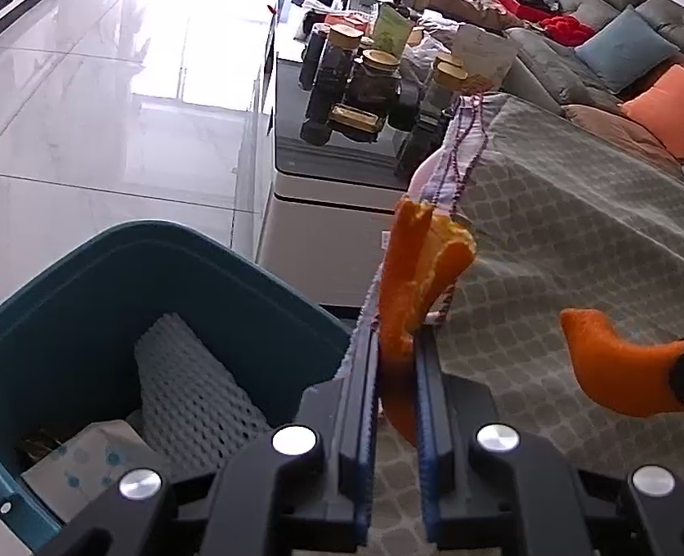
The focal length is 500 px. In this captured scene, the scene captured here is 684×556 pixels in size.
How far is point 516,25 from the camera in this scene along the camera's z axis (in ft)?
6.961

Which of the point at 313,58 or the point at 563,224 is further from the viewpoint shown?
the point at 313,58

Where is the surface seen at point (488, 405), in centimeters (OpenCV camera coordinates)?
(2.8, 2.5, 9.3)

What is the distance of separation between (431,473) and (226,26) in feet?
8.142

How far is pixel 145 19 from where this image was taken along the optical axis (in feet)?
6.655

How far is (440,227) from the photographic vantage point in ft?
0.408

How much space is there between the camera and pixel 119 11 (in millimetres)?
2029

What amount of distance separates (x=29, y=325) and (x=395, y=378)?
0.226m

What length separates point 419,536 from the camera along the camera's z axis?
0.151m

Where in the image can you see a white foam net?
(193, 383)

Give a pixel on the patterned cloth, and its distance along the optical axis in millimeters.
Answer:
(601, 244), 290 millimeters

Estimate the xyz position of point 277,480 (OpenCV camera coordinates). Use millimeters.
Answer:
(-11, 32, 75)

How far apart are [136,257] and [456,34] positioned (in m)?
1.002

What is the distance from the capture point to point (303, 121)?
1.015 m

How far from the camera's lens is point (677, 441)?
205 mm

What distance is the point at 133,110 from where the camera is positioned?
1515 mm

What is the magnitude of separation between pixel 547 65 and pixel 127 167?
1.585 m

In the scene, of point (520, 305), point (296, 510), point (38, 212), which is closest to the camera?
point (296, 510)

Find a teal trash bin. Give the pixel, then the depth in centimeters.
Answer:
(87, 326), 28.9 centimeters

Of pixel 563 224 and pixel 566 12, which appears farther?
pixel 566 12

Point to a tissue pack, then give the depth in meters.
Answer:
(87, 469), 0.256 meters
